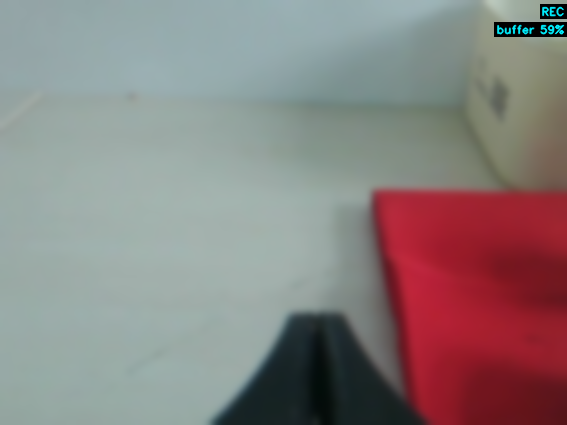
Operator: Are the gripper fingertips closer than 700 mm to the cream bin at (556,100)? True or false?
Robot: true
